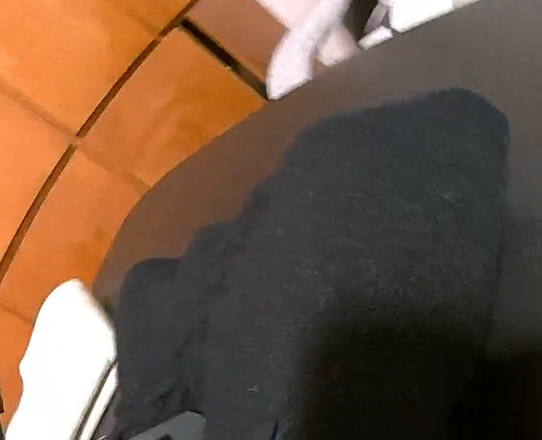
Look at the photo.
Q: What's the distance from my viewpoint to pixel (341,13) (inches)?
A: That's 28.9 inches.
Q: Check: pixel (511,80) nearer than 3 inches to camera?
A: no
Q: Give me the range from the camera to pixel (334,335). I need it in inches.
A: Roughly 4.0 inches from the viewpoint.
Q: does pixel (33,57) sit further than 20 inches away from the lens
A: yes
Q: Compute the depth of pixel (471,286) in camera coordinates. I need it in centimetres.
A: 9.8 centimetres or so.
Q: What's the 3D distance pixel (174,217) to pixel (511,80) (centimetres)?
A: I get 36.3 centimetres.
